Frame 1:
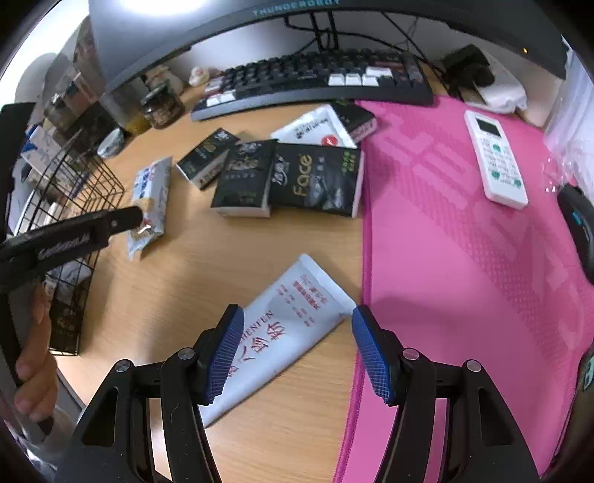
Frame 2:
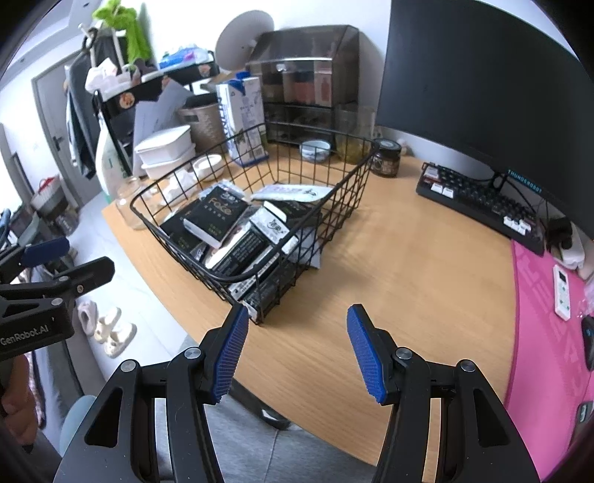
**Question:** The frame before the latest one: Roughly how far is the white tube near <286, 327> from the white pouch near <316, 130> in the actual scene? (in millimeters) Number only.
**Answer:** 147

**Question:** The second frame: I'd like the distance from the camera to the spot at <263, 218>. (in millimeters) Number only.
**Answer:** 200

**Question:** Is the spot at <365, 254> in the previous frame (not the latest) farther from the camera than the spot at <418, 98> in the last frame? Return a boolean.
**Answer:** False

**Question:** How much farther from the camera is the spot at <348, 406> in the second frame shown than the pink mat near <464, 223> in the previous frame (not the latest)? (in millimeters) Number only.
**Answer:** 40

